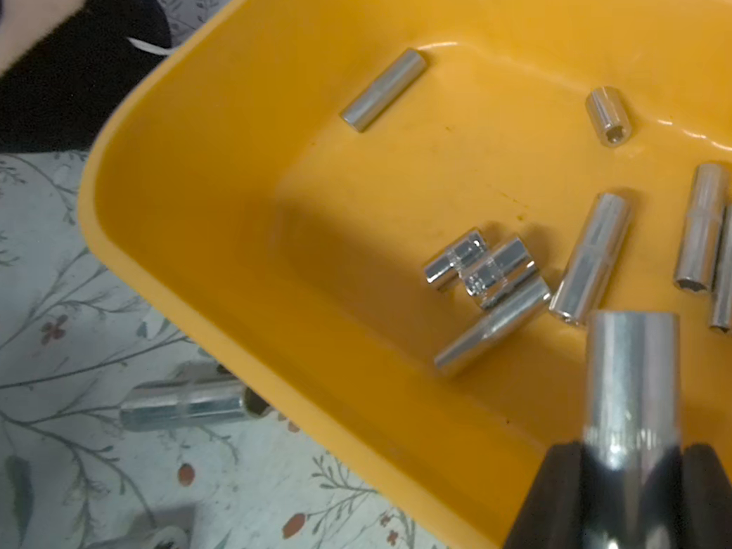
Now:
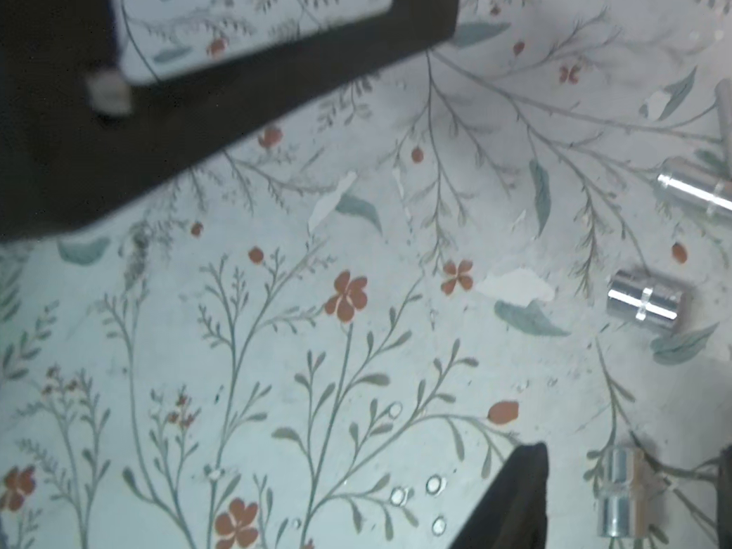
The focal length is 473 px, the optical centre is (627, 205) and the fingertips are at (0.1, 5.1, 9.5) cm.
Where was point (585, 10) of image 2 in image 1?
[70, 247]
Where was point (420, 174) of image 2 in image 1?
out of view
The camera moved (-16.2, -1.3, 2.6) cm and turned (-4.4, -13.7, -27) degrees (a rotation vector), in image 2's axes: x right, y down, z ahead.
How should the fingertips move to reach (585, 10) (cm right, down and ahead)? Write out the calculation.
Same point in image 1: (70, 247)
Lens distortion: small
Without the rotation = (70, 247) rotated by (4.4, 13.7, 27) degrees = (315, 21)
Parallax in x = 315 - 585 = -270 px
Pixels from centre = 315 - 627 = -312 px
Depth = (focal length × move right - pixels from centre × move ahead) / parallax = (473 × (-16.2) - (-312) × 2.6) / (-270) = (-7662.6 - (-811.2)) / (-270) = -6851.4 / (-270) = 25.4 cm
Right of the camera ≈ -2.3 cm
Down from the camera ≈ -9.8 cm
Offset = (right, down, depth) - fingertips = (-2.3, -9.8, 25.4) - (0.1, 5.1, 9.5) = (-2.4, -14.9, 15.9) cm
Between the fingers? no
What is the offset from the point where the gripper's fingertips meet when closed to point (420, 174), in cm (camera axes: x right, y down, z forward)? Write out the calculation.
Same point in image 1: out of view, so can't triangulate
Depth by eye ≈ 22.0 cm
Right of the camera = (x - centre x) × depth / focal length = (420 - 627) × 22.0 / 473 = -9.6 cm
Down from the camera = (y - centre y) × depth / focal length = (174 - 205) × 22.0 / 473 = -1.4 cm
Offset = (right, down, depth) - fingertips = (-9.6, -1.4, 22.0) - (0.1, 5.1, 9.5) = (-9.7, -6.5, 12.5) cm
Between the fingers? no
